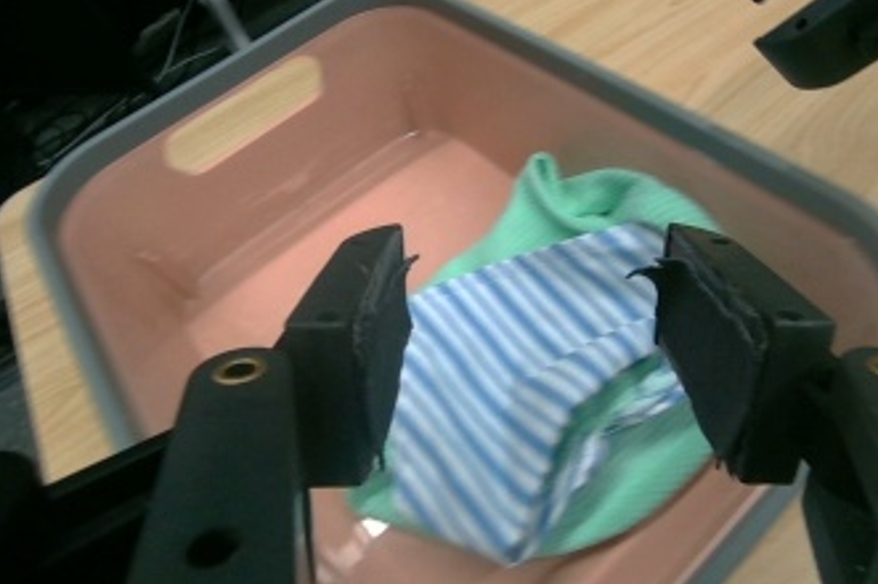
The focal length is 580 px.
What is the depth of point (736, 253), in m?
0.096
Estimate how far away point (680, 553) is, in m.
0.195
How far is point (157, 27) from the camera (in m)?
1.717
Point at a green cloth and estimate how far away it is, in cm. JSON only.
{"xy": [561, 208], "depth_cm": 23.5}
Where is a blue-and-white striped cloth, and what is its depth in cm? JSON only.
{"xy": [529, 330], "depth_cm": 21.5}
